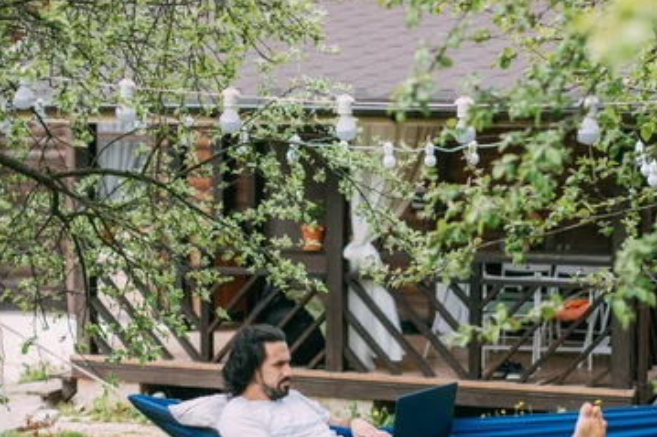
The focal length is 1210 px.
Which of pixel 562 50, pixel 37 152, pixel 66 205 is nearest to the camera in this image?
pixel 562 50

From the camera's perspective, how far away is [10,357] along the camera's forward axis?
9.88m

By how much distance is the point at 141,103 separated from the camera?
4.32m

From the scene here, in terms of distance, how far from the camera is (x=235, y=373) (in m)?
4.26

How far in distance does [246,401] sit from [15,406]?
4670 mm

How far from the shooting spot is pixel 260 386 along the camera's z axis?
4.26 metres

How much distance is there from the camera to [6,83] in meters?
4.09

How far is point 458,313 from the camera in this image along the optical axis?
8.53 metres

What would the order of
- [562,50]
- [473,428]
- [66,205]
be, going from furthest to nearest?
1. [66,205]
2. [473,428]
3. [562,50]

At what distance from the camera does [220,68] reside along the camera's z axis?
5.09 m

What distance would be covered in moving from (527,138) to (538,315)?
1.27 feet

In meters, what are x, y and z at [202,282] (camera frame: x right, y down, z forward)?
(-0.49, 0.25, 4.74)

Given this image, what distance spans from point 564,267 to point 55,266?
401 cm

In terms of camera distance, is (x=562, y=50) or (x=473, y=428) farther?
(x=473, y=428)

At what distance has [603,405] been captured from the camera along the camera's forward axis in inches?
270

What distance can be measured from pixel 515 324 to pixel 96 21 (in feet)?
9.57

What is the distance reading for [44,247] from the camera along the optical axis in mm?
4982

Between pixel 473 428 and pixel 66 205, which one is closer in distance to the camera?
pixel 473 428

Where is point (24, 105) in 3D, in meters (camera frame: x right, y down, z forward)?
(-1.05, -0.39, 4.27)

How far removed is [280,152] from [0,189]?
11.5ft

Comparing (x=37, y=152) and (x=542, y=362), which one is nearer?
(x=542, y=362)

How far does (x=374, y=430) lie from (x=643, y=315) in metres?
2.99

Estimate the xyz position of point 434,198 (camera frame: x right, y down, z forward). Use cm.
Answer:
(27, -5, 310)
